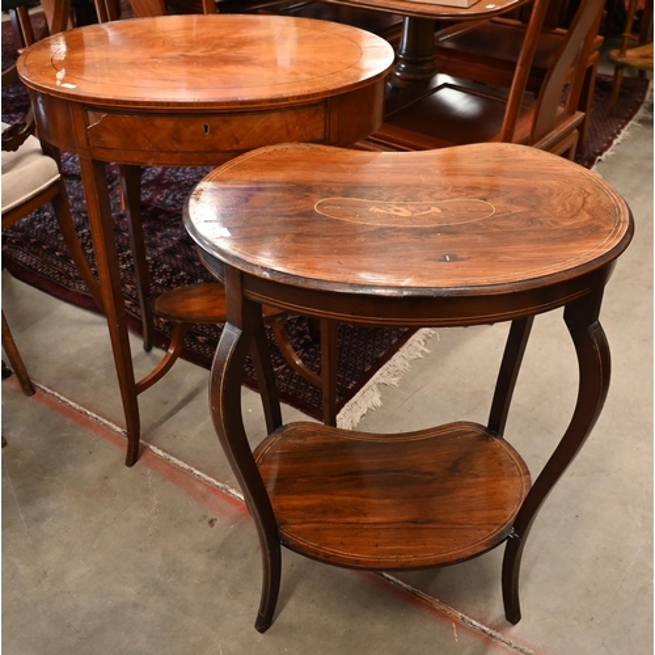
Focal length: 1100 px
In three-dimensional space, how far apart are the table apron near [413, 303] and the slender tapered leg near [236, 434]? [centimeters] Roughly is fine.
38
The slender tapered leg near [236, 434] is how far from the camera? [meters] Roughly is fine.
1.62
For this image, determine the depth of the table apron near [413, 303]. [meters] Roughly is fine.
1.39
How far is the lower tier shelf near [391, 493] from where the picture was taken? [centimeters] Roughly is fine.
187
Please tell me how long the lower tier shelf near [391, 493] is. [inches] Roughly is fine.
17
